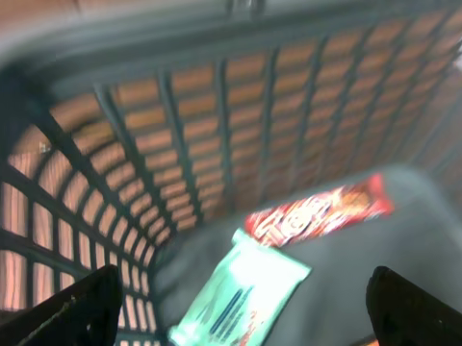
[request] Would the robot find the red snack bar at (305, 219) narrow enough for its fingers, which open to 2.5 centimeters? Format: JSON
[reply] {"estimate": false}
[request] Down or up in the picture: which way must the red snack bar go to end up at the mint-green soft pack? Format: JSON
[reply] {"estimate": "down"}
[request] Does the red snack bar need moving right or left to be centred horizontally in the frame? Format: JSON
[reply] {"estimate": "left"}
